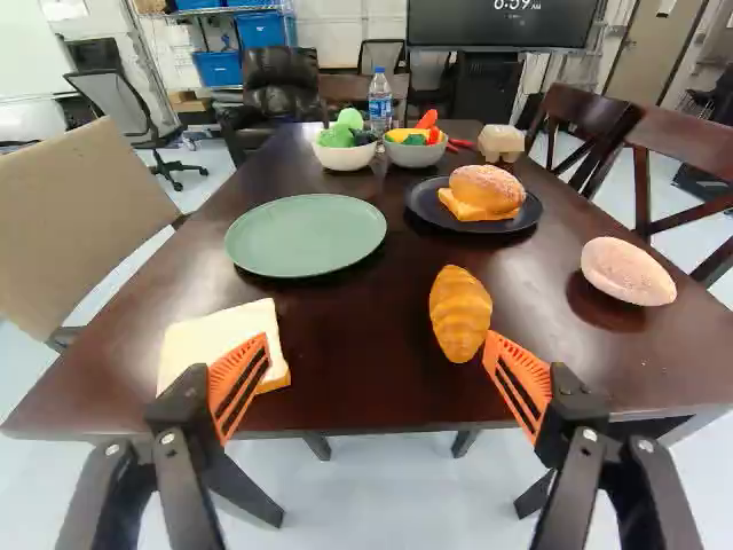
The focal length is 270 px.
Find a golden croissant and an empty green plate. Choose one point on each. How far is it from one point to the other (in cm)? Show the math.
Golden croissant: pixel (460, 313), depth ≈ 27.0 cm
Empty green plate: pixel (306, 236), depth ≈ 43.3 cm
Difference in the image plane ≈ 22.5 cm
Depth difference = 43.3 - 27.0 = 16.3 cm
Distance = sqrt(difference in the image plane^2 + depth difference^2) = sqrt(22.5^2 + 16.3^2) = 27.8 cm
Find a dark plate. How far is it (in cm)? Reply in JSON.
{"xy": [528, 219], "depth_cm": 46.8}
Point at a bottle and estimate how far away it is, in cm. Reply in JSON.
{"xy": [380, 99], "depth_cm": 65.4}
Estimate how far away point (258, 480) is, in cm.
79.6
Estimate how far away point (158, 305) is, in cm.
33.2
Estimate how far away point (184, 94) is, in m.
3.071
